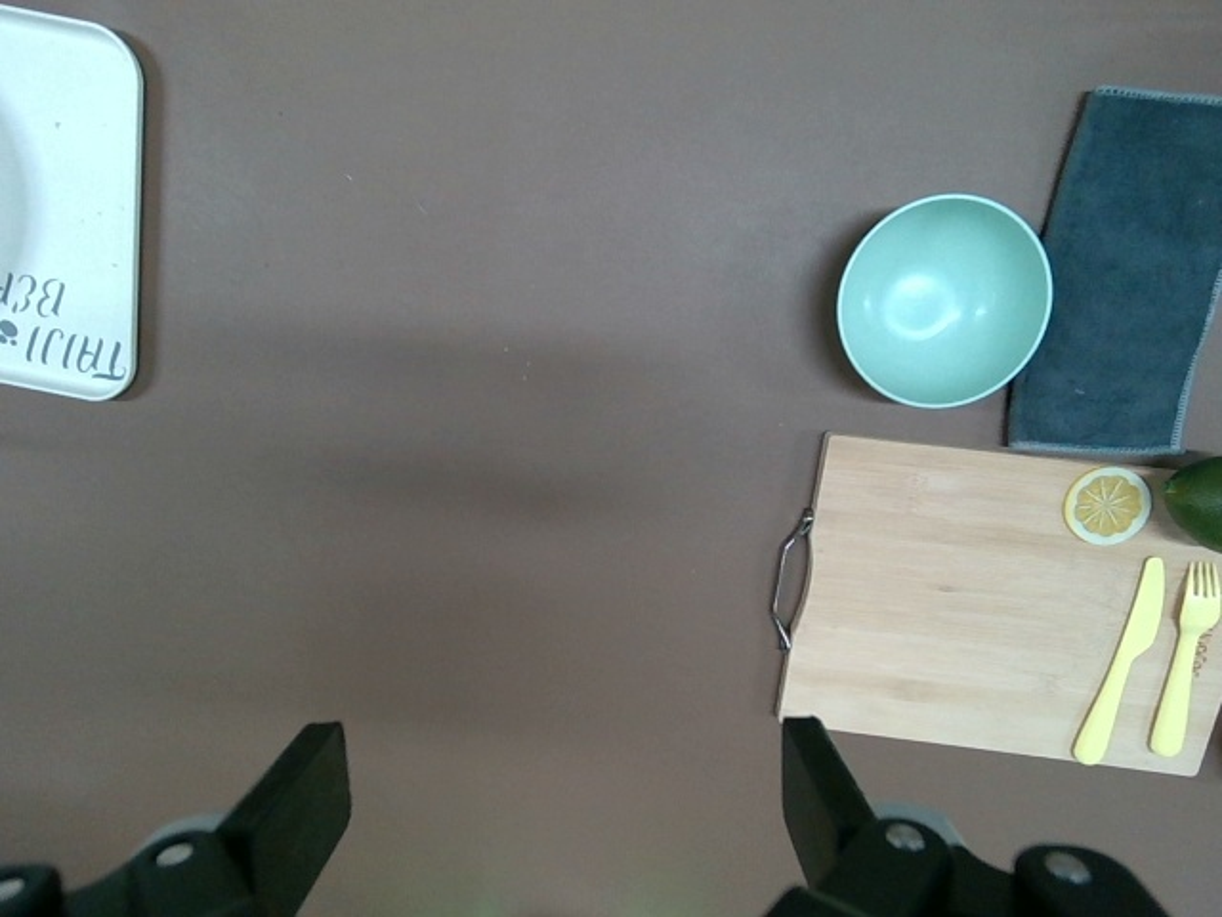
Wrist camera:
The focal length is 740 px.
width of the mint bowl? Round it. My estimate is 13cm.
will need to grip the lemon slice, how wide is it
Round it. Somewhere near 6cm.
Quick one: depth of the dark cloth? Round it. 50cm, roughly.
How far into the scene is the lemon slice, counting from the camera? Round it. Close to 53cm.
What distance separates the yellow knife from the camera? Round it. 55cm.
